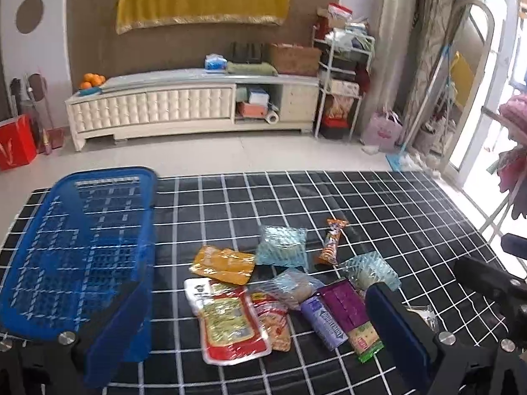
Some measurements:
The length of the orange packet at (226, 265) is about 0.090 metres.
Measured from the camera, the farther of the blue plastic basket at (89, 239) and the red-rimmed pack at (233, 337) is the blue plastic basket.
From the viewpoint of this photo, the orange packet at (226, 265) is 0.375 metres away.
